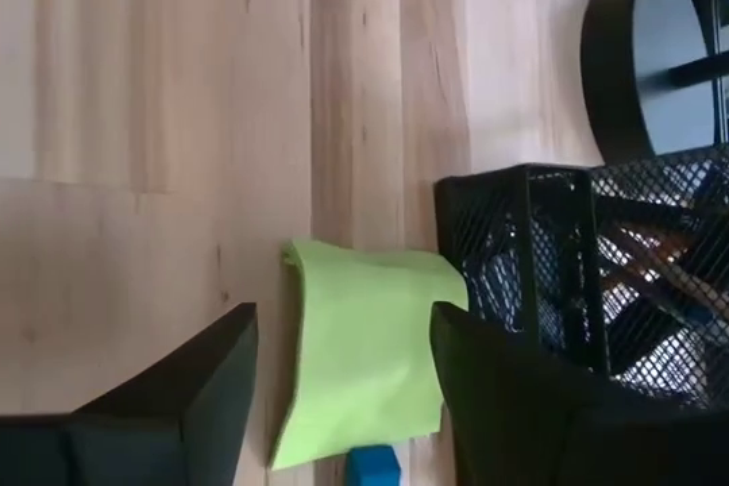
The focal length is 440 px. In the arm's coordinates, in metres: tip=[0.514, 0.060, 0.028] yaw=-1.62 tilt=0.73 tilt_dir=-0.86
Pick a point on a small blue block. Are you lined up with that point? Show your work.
Small blue block: pixel (371, 461)
Where the gripper would land if lowered straight down: (299, 316)
Error right in the picture ≈ 0.037 m
Error up in the picture ≈ -0.050 m
Picture right, in the arm's axes = (cos(yaw), sin(yaw)) = (cos(-1.62), sin(-1.62)) = (-0.049, -0.999)
Picture up, in the arm's axes = (-sin(yaw), cos(yaw)) = (0.999, -0.049)
Move = error right × picture right + error up × picture up = 0.037 × (-0.049, -0.999) + (-0.050) × (0.999, -0.049) = (-0.052, -0.035) m
New position = tip + move = (0.514, 0.060) + (-0.052, -0.035) = (0.462, 0.025) m
Length of the move = √((-0.052)² + (-0.035)²) = 0.063 m
Lined up (within 0.02 m)? 0.063 ≥ 0.02, so no
